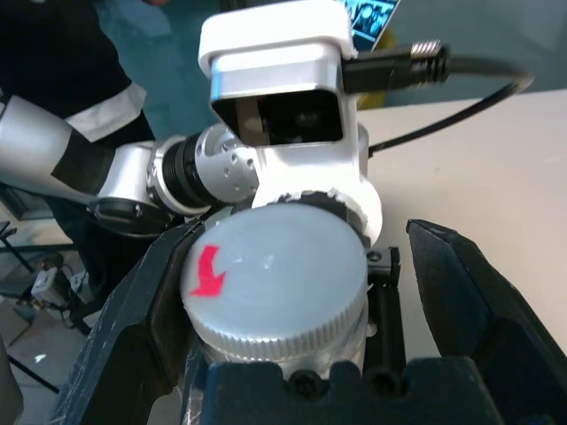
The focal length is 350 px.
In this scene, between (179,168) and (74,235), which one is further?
(74,235)

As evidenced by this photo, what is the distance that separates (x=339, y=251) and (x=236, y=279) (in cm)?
3.0

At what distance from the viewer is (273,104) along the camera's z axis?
0.442 ft

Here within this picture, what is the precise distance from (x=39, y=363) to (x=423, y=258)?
4.968 feet

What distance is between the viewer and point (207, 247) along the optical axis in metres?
0.109

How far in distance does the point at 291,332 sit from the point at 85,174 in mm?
298

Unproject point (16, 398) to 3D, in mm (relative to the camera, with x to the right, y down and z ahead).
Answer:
(-205, 148, 272)

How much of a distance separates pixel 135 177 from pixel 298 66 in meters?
0.234

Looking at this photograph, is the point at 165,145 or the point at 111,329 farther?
the point at 165,145

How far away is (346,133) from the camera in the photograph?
0.161m

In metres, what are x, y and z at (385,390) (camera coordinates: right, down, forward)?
(0.020, 0.032, 0.062)

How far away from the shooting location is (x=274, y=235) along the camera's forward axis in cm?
10.8

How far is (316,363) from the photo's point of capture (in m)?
0.090

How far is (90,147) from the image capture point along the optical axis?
1.057 ft

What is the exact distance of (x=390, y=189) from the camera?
0.478 metres

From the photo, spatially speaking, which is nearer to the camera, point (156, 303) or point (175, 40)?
point (156, 303)

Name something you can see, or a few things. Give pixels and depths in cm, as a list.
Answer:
- cap [275,283]: 9.3 cm

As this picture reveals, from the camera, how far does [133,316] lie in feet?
0.257
